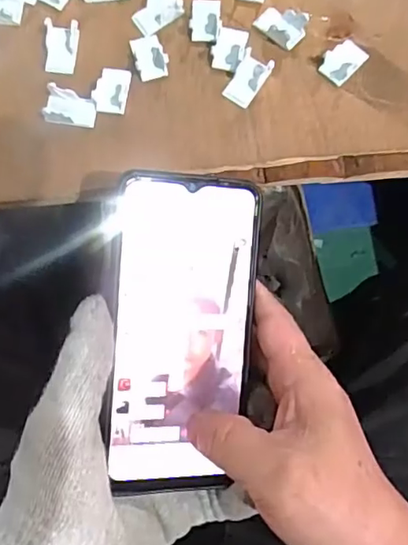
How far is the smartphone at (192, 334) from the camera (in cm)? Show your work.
Opposite edges: (186, 176), (173, 489)
Actual size across the line of sight ≈ 16.6 cm
Size in pixels = √((186 - 173)² + (489 - 176)²) = 313 px
Focal length ≈ 560 px
Distance from the camera = focal length × actual size / size in pixels = 560 × 16.6 / 313 = 29.7 cm
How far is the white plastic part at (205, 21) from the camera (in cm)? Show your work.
Opposite edges: (205, 0), (205, 42)
Actual size across the line of sight ≈ 2.7 cm
Size in pixels = 42 - 0 = 42 px
Distance from the camera = focal length × actual size / size in pixels = 560 × 2.7 / 42 = 36.0 cm
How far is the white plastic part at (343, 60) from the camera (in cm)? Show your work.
Opposite edges: (357, 44), (325, 77)
Actual size across the line of sight ≈ 2.8 cm
Size in pixels = √((357 - 325)² + (77 - 44)²) = 46 px
Distance from the camera = focal length × actual size / size in pixels = 560 × 2.8 / 46 = 34.1 cm
